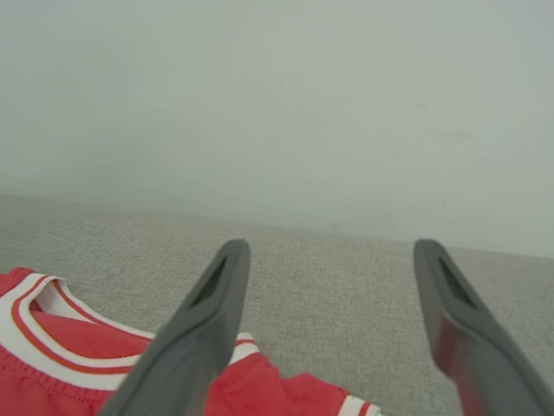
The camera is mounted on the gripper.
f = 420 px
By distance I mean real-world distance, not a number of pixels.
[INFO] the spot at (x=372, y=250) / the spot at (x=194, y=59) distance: 13.2 inches.
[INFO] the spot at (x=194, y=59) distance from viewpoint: 21.3 inches.
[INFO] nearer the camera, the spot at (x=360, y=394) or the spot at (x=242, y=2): The spot at (x=360, y=394).
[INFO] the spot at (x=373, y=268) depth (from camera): 13.5 inches.
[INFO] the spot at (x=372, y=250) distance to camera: 14.9 inches.
